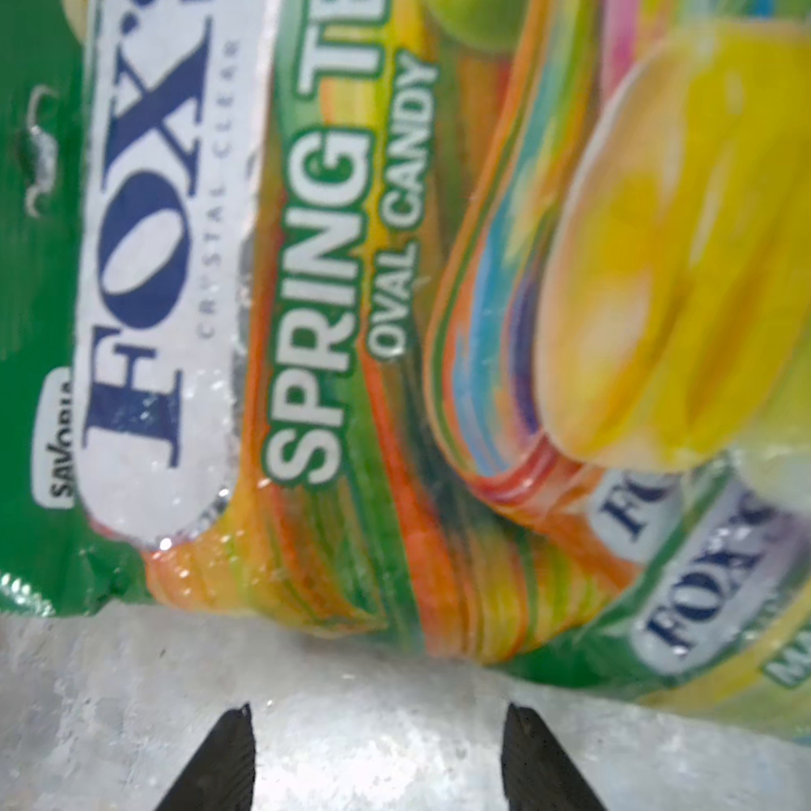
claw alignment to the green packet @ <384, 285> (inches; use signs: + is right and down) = (+0, -3)
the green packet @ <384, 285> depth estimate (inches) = 3
